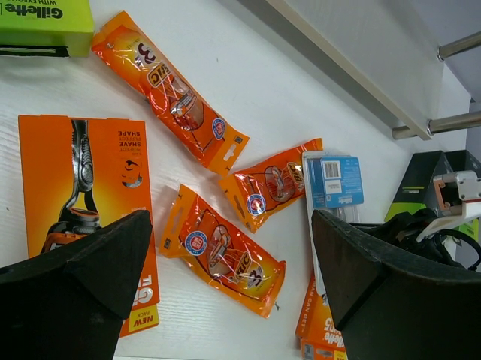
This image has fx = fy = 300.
If a hook dragged the lime-green box located at (45,25) horizontally until it lined up with the picture's centre, would it move left or right?
a. left b. right
b
To move the lime-green box located at (45,25) off the picture by the shortest route, should it be slid left or right?
a. right b. left
b
